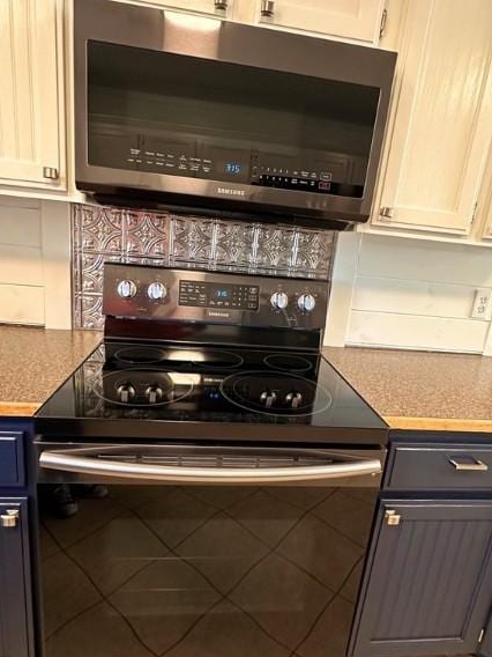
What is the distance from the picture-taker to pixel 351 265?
1556 millimetres

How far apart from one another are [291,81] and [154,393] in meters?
0.91

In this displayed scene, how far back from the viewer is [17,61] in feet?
3.58

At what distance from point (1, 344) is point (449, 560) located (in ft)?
5.03

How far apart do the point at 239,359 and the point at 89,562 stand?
707mm

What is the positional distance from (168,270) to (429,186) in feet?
2.95

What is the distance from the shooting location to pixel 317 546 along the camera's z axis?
3.30 ft

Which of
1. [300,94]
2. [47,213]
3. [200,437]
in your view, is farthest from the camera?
[47,213]

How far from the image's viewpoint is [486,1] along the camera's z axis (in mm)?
1172

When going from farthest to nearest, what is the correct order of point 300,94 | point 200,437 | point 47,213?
point 47,213
point 300,94
point 200,437

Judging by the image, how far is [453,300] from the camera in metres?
1.65

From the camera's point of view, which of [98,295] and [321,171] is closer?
[321,171]

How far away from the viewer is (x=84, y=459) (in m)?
0.86

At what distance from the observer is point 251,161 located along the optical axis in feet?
3.64

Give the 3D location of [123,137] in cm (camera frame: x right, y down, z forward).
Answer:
(-32, -50, 107)

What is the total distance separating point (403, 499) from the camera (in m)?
1.11

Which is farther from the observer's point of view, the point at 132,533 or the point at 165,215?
the point at 165,215

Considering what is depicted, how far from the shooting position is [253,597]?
1.02m

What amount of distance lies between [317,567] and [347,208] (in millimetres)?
982

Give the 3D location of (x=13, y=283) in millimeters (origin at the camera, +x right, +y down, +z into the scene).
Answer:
(-828, -157, 1437)

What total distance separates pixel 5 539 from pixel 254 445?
2.23 feet

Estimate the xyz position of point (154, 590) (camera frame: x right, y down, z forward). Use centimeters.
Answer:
(-23, 65, 99)

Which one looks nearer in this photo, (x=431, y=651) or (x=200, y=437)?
(x=200, y=437)
